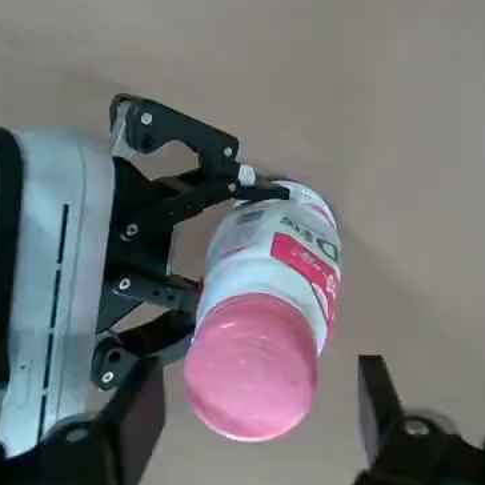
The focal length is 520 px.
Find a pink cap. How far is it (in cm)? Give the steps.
Position in the image: (251, 365)
Edges: (250, 293), (250, 440)
Size in pixels = 440 - 293 = 147 px
Physical size ≈ 4.0 cm
Distance = focal length * physical size / size in pixels = 520 * 4.0 / 147 = 14.1 cm
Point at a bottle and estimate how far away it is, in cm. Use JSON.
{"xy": [265, 315], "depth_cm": 14.7}
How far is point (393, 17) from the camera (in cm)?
31.7
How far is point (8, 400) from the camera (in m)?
0.14
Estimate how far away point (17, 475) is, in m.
0.10
